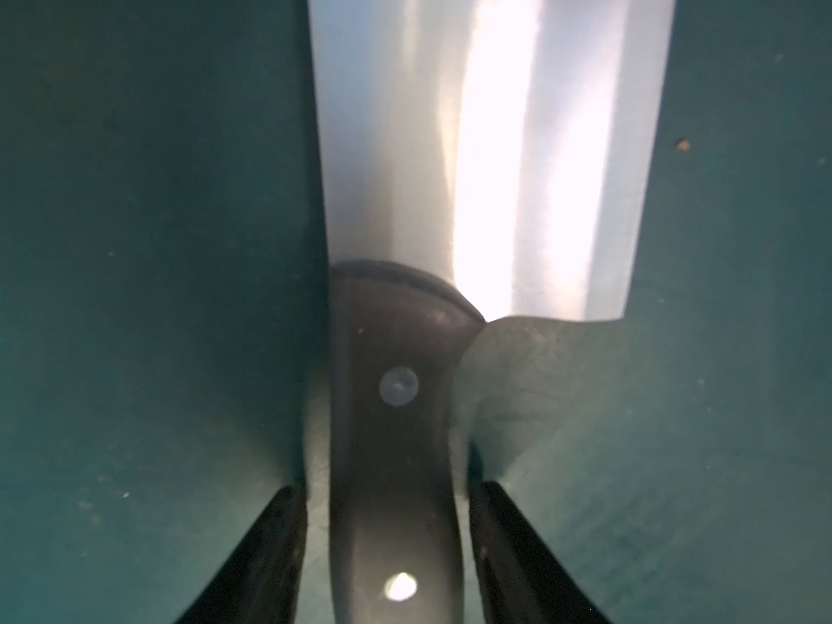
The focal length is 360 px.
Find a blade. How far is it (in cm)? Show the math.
Pixel: (486, 104)
Endpoints: (321, 159), (649, 159)
Apparent size = 649 - 321 = 328 px
True size ≈ 6.6 cm
Distance = focal length · true size / apparent size = 360 · 6.6 / 328 = 7.2 cm
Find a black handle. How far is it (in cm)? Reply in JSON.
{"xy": [403, 323], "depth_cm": 7.2}
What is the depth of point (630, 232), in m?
0.077
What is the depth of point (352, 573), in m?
0.078
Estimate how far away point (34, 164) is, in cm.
7.6
